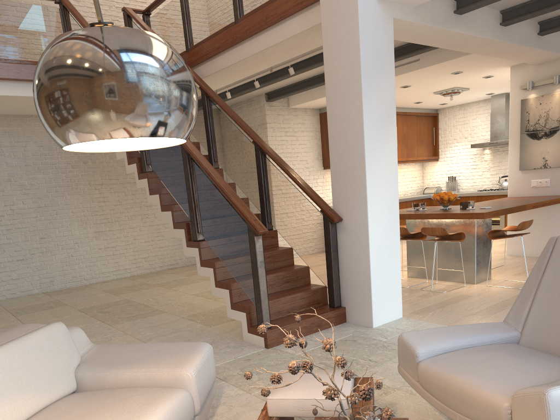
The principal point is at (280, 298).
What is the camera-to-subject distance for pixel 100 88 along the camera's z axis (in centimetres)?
83

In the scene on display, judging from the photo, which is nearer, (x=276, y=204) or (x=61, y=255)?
(x=276, y=204)

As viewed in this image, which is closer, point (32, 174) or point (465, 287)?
point (465, 287)

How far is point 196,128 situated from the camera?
6.18 meters

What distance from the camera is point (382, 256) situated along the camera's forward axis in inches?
177

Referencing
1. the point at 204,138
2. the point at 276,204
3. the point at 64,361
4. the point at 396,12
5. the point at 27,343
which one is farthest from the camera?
the point at 204,138

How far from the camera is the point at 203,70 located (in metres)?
6.24

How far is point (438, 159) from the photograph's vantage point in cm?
1124

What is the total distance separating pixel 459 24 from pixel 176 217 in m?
3.49

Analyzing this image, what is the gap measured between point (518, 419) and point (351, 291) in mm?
2781

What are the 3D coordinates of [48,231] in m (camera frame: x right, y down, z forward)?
(-3.89, -1.13, 8.03)

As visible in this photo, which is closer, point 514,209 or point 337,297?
point 337,297

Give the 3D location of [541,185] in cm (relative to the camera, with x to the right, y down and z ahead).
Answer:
(385, -167, 702)

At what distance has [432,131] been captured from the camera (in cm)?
1105

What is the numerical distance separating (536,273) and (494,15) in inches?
156

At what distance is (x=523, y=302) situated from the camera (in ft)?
8.79

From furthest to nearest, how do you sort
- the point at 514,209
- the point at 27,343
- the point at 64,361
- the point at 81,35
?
the point at 514,209, the point at 64,361, the point at 27,343, the point at 81,35

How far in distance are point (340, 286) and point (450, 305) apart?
125 centimetres

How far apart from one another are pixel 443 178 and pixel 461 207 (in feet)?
19.0

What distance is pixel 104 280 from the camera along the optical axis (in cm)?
871

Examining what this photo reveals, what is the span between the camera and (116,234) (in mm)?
8744

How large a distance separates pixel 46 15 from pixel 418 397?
22.4 ft

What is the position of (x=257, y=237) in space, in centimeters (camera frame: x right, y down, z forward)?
(-19, -52, 407)
